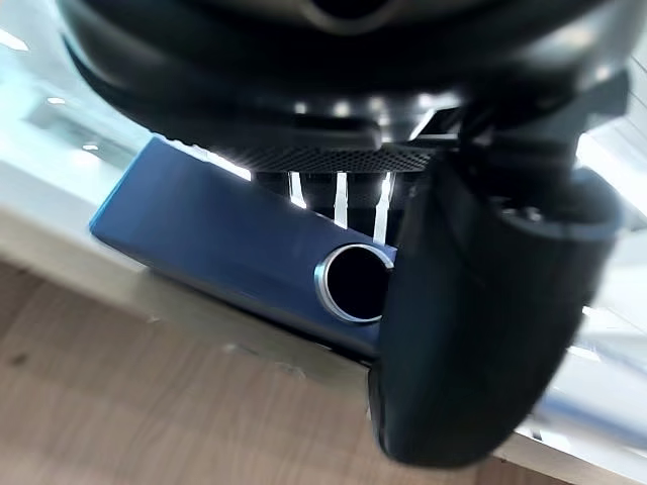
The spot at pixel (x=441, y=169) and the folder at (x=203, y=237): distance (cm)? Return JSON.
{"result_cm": 7.8}
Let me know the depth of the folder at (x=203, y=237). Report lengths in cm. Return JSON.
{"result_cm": 10.0}
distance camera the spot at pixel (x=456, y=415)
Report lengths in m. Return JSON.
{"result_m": 0.061}
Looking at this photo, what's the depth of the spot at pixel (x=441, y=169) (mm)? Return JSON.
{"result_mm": 53}
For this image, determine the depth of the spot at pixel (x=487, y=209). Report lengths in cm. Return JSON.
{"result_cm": 4.6}
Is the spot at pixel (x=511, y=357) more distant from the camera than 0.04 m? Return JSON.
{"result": true}
